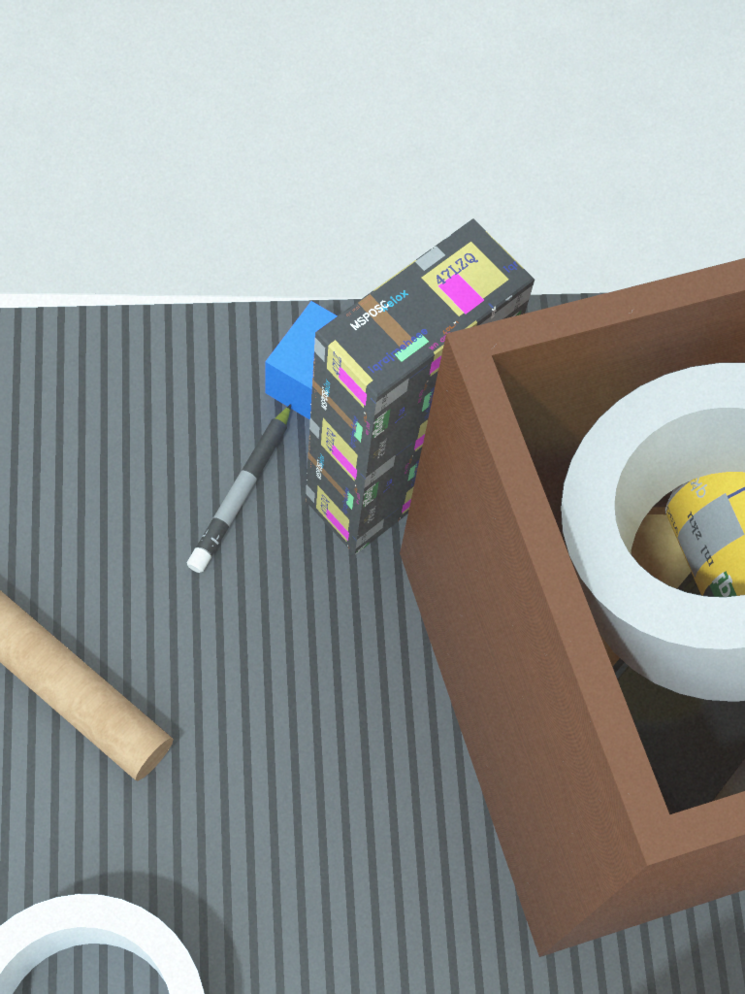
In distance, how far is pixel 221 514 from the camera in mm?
779

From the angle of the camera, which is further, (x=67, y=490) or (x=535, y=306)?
(x=535, y=306)

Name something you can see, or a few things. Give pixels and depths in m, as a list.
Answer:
- pen (239,492): 0.784 m

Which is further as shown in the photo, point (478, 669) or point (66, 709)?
point (66, 709)

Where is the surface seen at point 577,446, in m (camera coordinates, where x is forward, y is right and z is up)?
(0.692, 0.088, 0.022)

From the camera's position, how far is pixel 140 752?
0.714 metres

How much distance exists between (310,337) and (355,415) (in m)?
0.142

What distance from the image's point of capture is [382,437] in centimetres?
67.1

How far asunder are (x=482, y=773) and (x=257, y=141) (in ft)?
4.070

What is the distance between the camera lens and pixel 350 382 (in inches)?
25.23

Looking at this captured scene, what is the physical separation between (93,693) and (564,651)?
26.5 cm

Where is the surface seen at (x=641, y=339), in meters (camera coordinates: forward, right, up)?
(0.611, 0.102, 0.060)

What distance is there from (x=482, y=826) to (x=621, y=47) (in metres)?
1.392

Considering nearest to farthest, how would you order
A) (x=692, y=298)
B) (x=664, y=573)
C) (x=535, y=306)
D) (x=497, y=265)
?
(x=692, y=298) → (x=497, y=265) → (x=664, y=573) → (x=535, y=306)

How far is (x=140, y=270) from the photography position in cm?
176.0

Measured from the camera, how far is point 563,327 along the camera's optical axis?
23.17 inches

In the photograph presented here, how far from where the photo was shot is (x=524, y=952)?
2.345 ft

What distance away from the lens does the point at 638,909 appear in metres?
0.648
